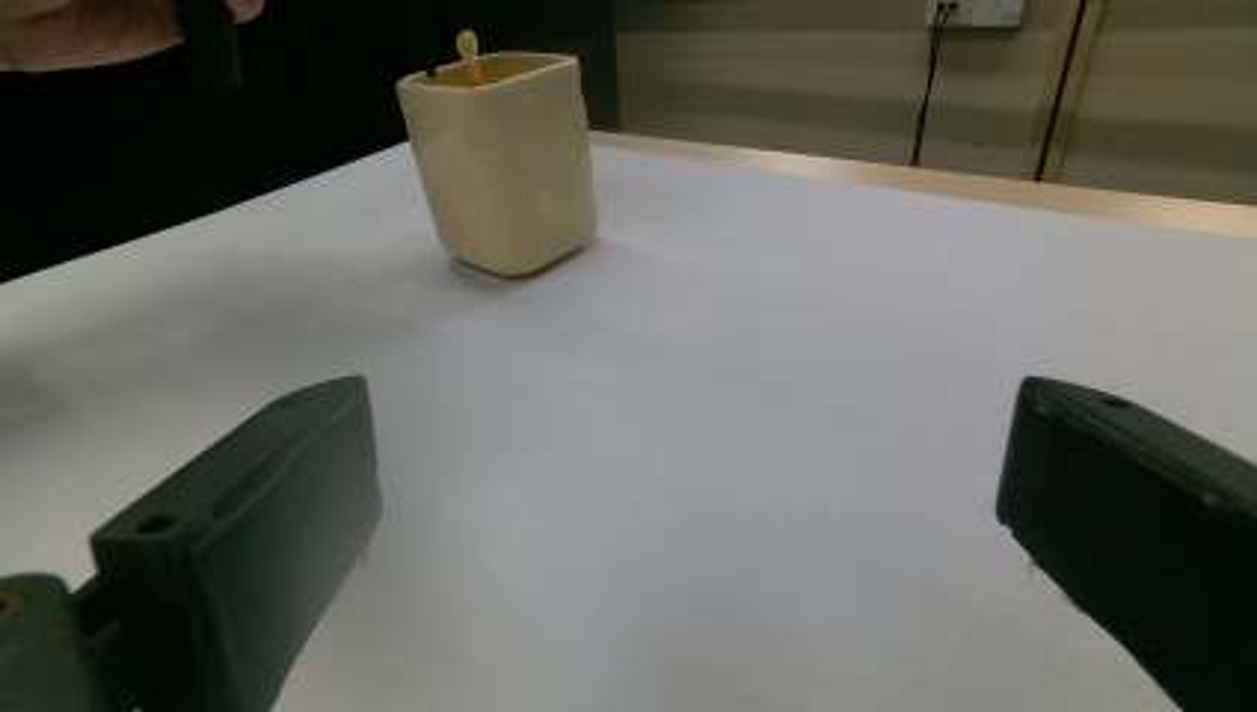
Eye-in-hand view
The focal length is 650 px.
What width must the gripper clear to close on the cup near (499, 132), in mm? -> Approximately 98 millimeters
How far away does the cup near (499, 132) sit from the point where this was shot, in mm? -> Approximately 329 millimeters
